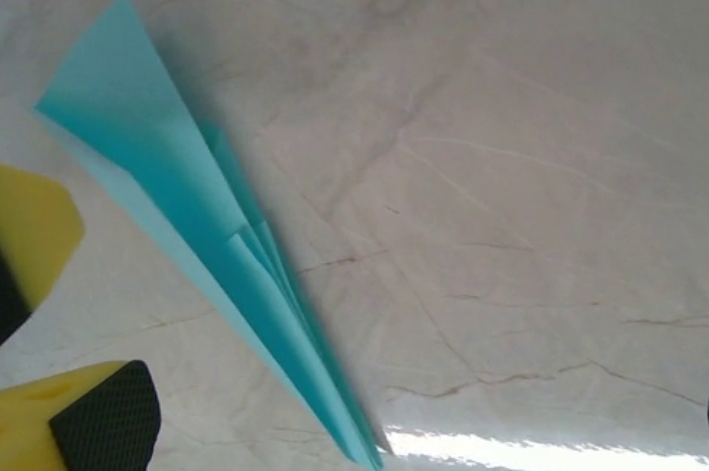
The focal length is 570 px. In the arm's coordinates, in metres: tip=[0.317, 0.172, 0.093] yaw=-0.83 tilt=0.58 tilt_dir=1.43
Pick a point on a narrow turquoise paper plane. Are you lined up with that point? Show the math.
Narrow turquoise paper plane: at (110, 104)
Where the gripper would land: (538, 286)
Offset right in the image ≈ -0.169 m
Offset up in the image ≈ 0.061 m
Image right, in the arm's axes = (cos(yaw), sin(yaw)) = (cos(-0.83), sin(-0.83)) = (0.675, -0.738)
Image up, in the arm's axes = (-sin(yaw), cos(yaw)) = (0.738, 0.675)
Move = offset right × image right + offset up × image up = -0.169 × (0.675, -0.738) + 0.061 × (0.738, 0.675) = (-0.069, 0.166) m
Goal = tip + move = (0.317, 0.172) + (-0.069, 0.166) = (0.248, 0.338) m
Distance to move = √((-0.069)² + 0.166²) = 0.180 m
Lined up (within 0.02 m)? 0.180 ≥ 0.02, so no
